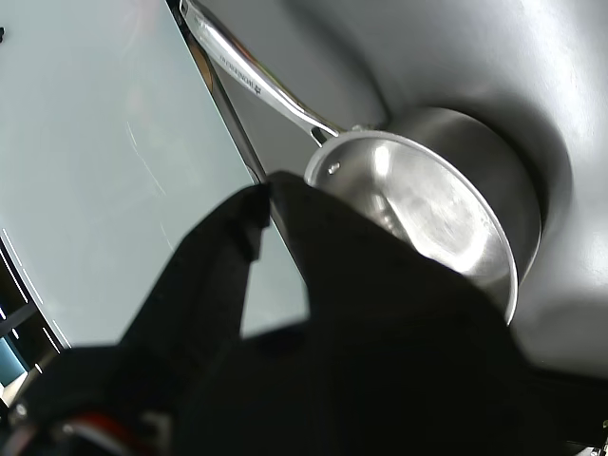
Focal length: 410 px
Q1. Distance between point (116, 161) and point (40, 39) please
A: 23 cm
B: 40 cm
A1. A

Q2. Work out how far point (538, 106) is from the camera's viewpoint.
A: 26 cm
B: 13 cm
C: 50 cm
D: 97 cm
A2. A

Q3. Point (116, 161) — depth?
A: 132 cm
B: 50 cm
C: 81 cm
A3. B

Q4. Is point (40, 39) farther from the camera than point (402, 27), or is it the other way around?
A: point (402, 27)
B: point (40, 39)
A4. B

Q5. Estimate the distance between the camera and point (209, 106).
A: 57 cm
B: 39 cm
A5. A

Q6. How far into the scene is point (142, 199), counting from the camera?
A: 201 cm
B: 103 cm
C: 27 cm
D: 52 cm
A6. D

Q7. Find the depth of point (365, 27).
A: 34 cm
B: 73 cm
A7. A

